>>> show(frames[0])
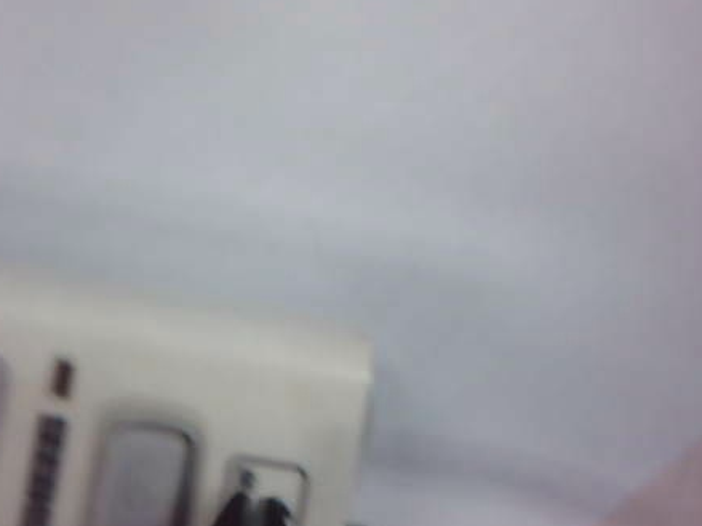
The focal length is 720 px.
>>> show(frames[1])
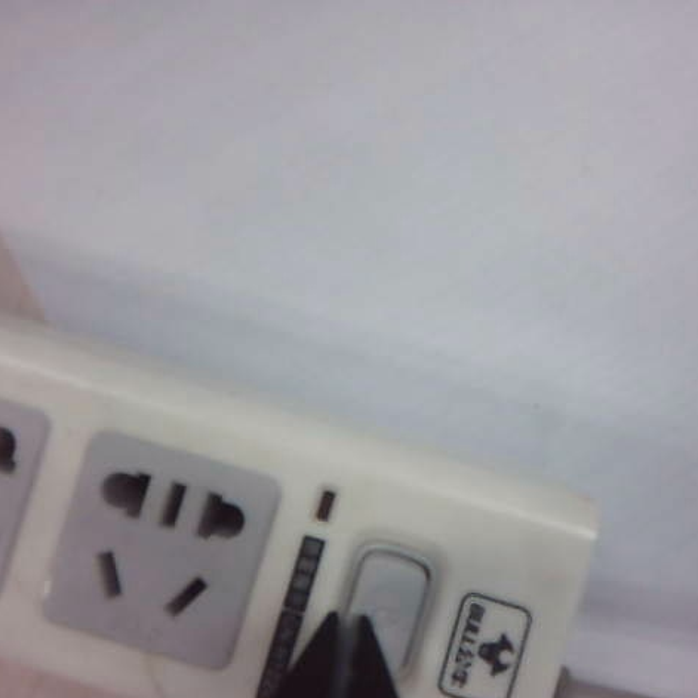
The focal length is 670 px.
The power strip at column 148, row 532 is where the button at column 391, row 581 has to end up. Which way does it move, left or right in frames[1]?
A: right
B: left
B
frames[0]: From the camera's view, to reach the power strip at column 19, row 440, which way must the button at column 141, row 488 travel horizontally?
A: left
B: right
A
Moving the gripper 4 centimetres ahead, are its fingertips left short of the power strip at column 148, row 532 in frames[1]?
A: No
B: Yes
A
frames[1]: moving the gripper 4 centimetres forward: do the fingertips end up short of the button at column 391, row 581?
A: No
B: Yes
A
